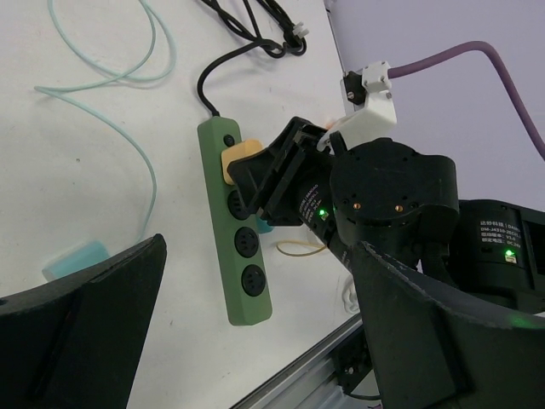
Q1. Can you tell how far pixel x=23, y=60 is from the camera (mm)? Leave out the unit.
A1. 286

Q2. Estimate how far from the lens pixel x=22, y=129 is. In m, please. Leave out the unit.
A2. 0.274

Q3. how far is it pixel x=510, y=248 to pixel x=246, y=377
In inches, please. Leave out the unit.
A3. 12.0

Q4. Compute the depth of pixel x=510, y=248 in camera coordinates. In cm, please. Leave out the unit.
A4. 21.3

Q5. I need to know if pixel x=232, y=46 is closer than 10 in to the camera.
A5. No.

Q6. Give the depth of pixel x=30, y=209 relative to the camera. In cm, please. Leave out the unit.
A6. 26.6

